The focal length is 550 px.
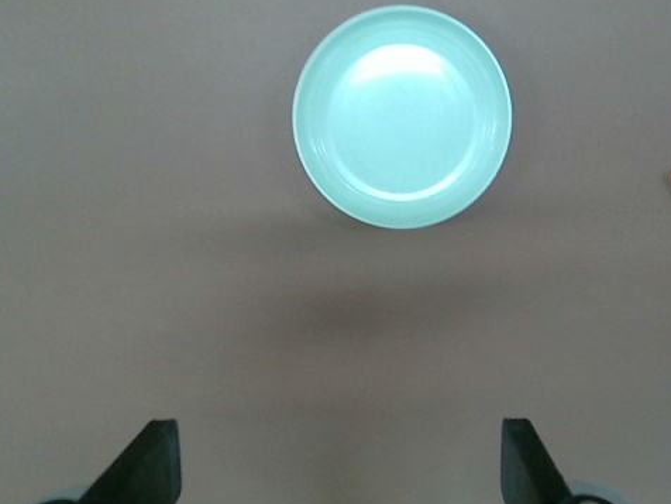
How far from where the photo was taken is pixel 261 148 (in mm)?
527

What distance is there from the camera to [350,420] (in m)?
0.60

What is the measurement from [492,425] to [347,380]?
0.543 feet

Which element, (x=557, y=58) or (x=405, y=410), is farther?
(x=405, y=410)

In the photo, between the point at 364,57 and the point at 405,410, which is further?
the point at 405,410

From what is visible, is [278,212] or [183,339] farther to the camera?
[183,339]

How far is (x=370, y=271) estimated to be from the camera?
0.55 metres

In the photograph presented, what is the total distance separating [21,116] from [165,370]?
0.29 m

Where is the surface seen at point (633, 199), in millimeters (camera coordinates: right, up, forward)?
(293, 51, 514)

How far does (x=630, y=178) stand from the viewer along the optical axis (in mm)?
508

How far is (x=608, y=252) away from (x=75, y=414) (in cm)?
58.9

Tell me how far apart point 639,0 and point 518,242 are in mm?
248

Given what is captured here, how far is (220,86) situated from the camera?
1.685 ft

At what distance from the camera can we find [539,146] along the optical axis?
0.51 meters

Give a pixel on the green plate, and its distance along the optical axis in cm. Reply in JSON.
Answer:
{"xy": [402, 116], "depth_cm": 50.4}

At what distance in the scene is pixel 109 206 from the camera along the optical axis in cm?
55.4

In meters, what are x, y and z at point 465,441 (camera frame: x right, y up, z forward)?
(0.143, -0.206, 0.597)

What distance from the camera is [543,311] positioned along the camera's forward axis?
55.1cm
